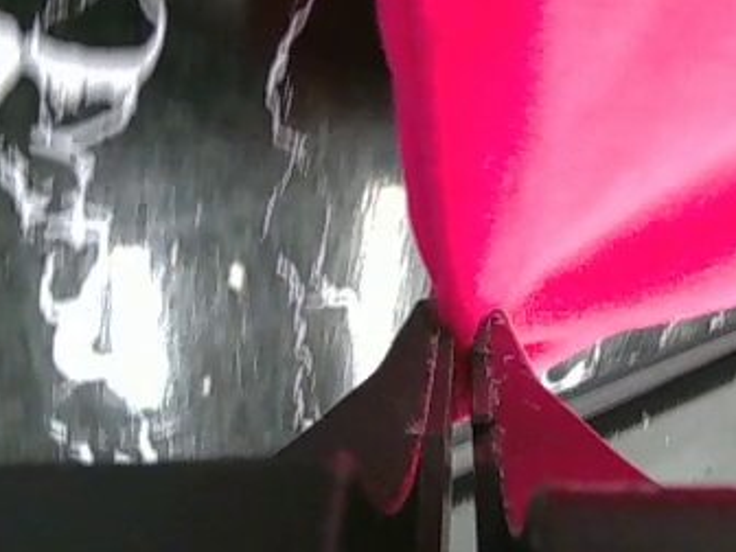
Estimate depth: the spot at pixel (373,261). 192 millimetres
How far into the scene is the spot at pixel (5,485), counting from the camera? 37 millimetres
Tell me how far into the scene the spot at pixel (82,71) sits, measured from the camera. 134 millimetres
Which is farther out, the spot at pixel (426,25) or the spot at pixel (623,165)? The spot at pixel (623,165)
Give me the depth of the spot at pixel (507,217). 138 millimetres
